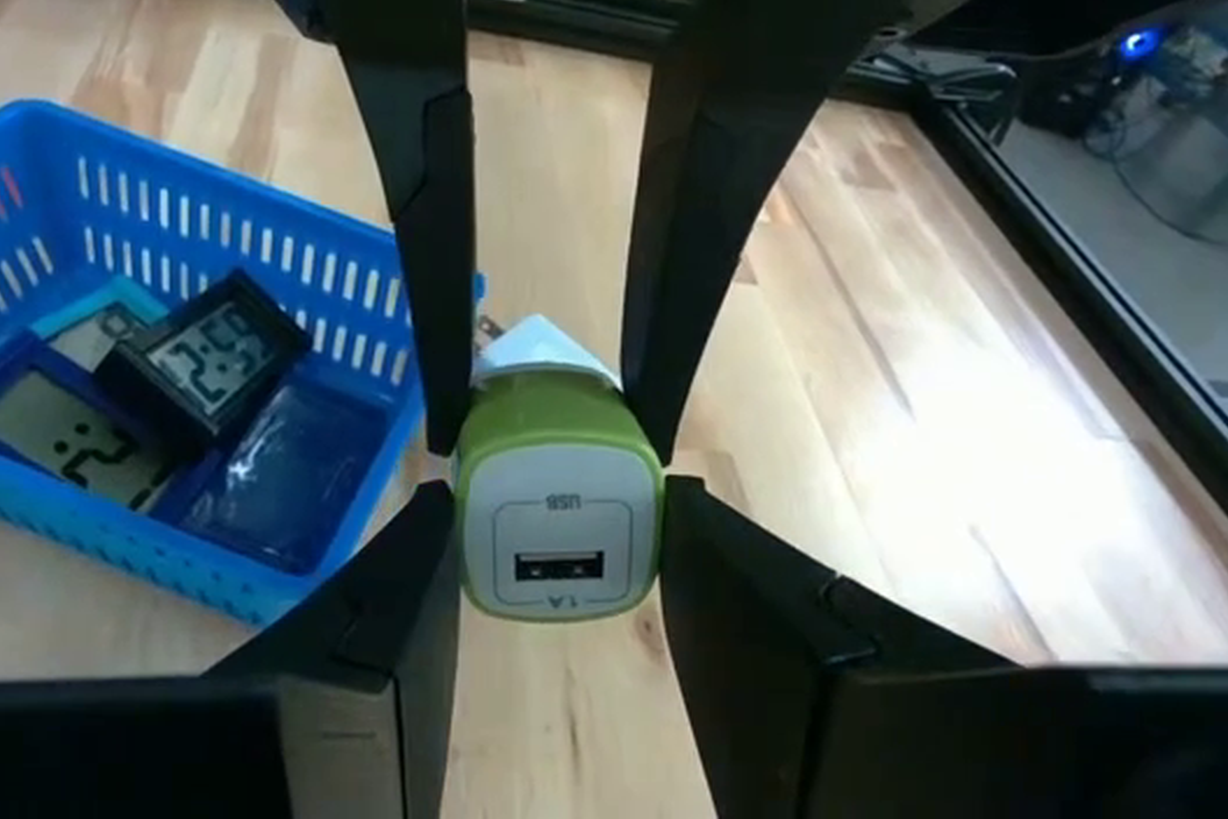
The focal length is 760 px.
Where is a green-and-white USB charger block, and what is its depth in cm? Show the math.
Location: (557, 457)
Edge pixels: (457, 468), (661, 468)
Apparent size = 661 - 457 = 204 px
Real size ≈ 2.7 cm
Distance = focal length · real size / apparent size = 760 · 2.7 / 204 = 10.1 cm
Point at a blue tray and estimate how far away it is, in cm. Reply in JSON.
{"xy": [50, 203], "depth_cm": 23.9}
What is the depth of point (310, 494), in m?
0.211
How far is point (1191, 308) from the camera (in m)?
2.137
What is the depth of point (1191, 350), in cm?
200.0
